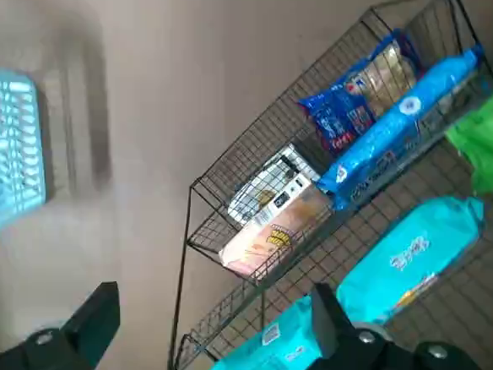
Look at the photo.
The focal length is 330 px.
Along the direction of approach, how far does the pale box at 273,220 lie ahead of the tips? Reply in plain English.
Still 25.0 cm.

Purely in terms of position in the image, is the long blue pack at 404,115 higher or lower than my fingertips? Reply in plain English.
The long blue pack at 404,115 is higher in the image.

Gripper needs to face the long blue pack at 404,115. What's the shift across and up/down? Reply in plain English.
The move is 20.1 cm to the right and 9.3 cm up.

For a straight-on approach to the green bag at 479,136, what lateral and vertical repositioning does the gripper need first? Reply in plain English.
Shift it 15.6 cm to the right and 7.0 cm up.

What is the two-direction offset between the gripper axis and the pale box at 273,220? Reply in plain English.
The sideways and vertical offset from the gripper's axis to the pale box at 273,220 is 5.5 cm to the right and 3.6 cm down.

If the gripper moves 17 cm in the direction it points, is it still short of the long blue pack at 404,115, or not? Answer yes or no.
yes

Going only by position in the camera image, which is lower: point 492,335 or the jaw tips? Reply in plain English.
Point 492,335 is lower in the camera image.

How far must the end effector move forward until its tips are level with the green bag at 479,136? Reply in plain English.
5.0 cm along the approach axis.

